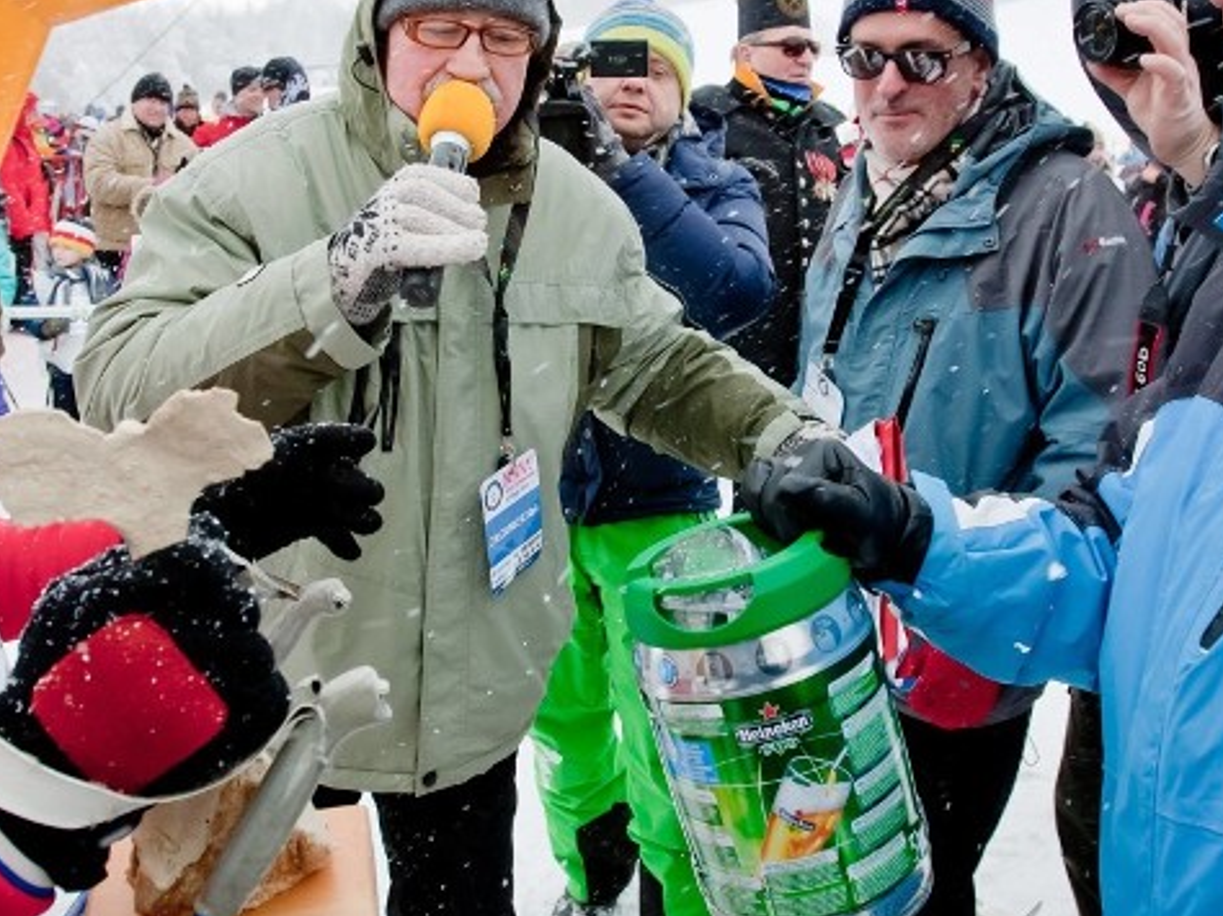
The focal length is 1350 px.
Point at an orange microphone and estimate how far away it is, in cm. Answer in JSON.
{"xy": [450, 150], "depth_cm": 128.9}
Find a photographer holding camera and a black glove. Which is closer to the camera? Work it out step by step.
Photographer holding camera: at (1190, 138), depth ≈ 162.2 cm
Black glove: at (119, 703), depth ≈ 76.4 cm
Depths: 76.4 < 162.2
Closer to the camera: black glove
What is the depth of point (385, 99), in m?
1.48
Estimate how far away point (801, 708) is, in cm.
110.7
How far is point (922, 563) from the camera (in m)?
1.20
